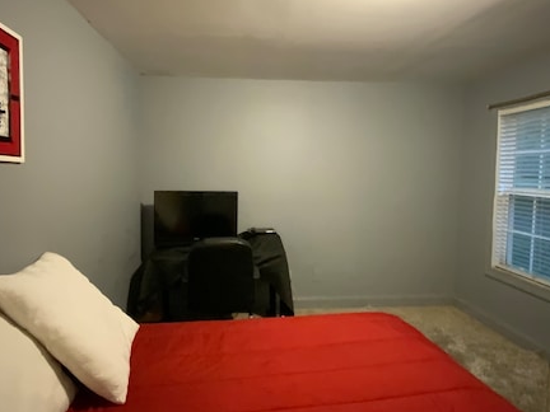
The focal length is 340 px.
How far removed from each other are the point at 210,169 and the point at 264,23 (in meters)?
1.61

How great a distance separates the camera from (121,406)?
1.10 m

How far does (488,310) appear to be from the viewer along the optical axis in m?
3.31

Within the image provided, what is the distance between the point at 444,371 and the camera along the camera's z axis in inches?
53.4

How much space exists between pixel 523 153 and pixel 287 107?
2.11 metres

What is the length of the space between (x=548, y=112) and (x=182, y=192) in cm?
305

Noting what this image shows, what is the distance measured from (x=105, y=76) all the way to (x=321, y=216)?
91.7 inches

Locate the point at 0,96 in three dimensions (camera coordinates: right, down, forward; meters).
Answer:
(-1.07, -0.43, 1.25)

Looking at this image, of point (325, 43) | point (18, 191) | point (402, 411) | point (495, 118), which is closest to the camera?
point (402, 411)

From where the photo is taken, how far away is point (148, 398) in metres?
1.14

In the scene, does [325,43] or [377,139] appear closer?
[325,43]

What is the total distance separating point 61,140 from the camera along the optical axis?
1745 millimetres

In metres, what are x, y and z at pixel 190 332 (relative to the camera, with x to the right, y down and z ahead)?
(-0.41, 0.60, 1.64)

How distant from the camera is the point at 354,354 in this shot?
1.47 metres

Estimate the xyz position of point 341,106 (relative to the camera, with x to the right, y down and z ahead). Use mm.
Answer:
(675, -1039, 3475)

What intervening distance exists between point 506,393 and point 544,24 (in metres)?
2.32

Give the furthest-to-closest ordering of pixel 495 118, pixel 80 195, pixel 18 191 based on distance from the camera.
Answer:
1. pixel 495 118
2. pixel 80 195
3. pixel 18 191

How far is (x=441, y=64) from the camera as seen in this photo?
2.92 meters

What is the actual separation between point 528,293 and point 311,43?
103 inches

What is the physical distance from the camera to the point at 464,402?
3.86 feet

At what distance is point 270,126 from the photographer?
11.1 feet

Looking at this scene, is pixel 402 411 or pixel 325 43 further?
pixel 325 43
